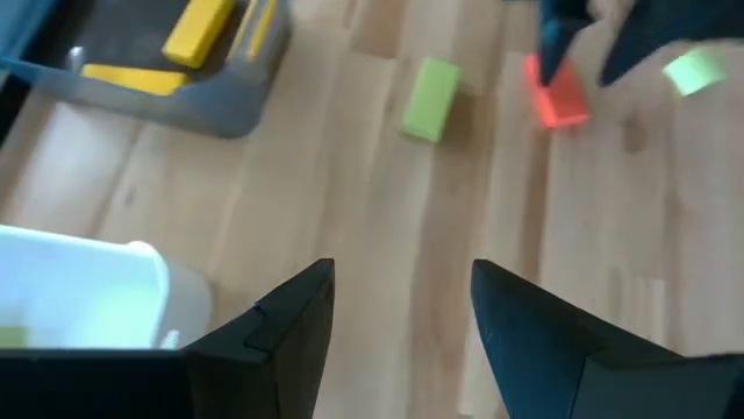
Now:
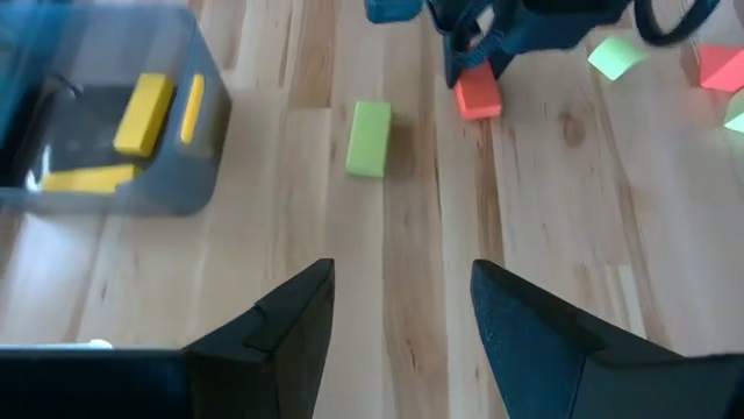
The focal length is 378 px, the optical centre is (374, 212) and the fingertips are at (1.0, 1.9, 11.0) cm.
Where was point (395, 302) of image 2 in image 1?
[427, 270]
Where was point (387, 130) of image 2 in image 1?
[450, 96]
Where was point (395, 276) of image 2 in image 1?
[431, 245]
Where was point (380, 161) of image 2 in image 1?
[437, 126]
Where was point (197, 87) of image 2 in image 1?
[270, 9]
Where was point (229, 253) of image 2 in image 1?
[267, 187]
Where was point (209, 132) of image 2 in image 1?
[268, 57]
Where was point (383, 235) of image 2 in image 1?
[426, 201]
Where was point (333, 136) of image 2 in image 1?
[392, 89]
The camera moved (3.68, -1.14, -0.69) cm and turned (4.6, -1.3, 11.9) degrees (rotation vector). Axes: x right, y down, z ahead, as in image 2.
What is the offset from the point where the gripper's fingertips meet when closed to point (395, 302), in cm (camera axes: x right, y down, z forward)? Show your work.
Match in image 1: (427, 270)
Lens distortion: small
With the camera's turn undone = (427, 270) rotated by (-4.6, 1.3, -11.9) degrees = (451, 288)
Shift in x = 451 - 395 = 56 px
Pixels from centre = 451 - 374 = 77 px
Depth = (focal length · move right - pixels from centre · move ahead) / shift = (378 · 3.68 - 77 · (-0.69)) / 56 = (1391.04 - (-53.13)) / 56 = 1444.17 / 56 = 25.8 cm
Right of the camera = (x - centre x) · depth / focal length = (395 - 374) · 25.8 / 378 = 1.4 cm
Down from the camera = (y - centre y) · depth / focal length = (302 - 212) · 25.8 / 378 = 6.1 cm
From the fingertips = (right, down, depth) - fingertips = (1.4, 6.1, 25.8) - (1.0, 1.9, 11.0) = (0.4, 4.2, 14.8) cm
Would the fingertips close on that exact spot? no
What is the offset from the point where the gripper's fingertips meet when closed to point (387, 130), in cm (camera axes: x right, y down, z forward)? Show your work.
Match in image 1: (450, 96)
Lens distortion: small
With the camera's turn undone = (450, 96) rotated by (-4.6, 1.3, -11.9) degrees = (435, 114)
Shift in x = 435 - 387 = 48 px
Pixels from centre = 435 - 374 = 61 px
Depth = (focal length · move right - pixels from centre · move ahead) / shift = (378 · 3.68 - 61 · (-0.69)) / 48 = (1391.04 - (-42.09)) / 48 = 1433.13 / 48 = 29.9 cm
Right of the camera = (x - centre x) · depth / focal length = (387 - 374) · 29.9 / 378 = 1.0 cm
Down from the camera = (y - centre y) · depth / focal length = (130 - 212) · 29.9 / 378 = -6.5 cm
From the fingertips = (right, down, depth) - fingertips = (1.0, -6.5, 29.9) - (1.0, 1.9, 11.0) = (0.0, -8.4, 18.9) cm
Would the fingertips close on that exact spot? no
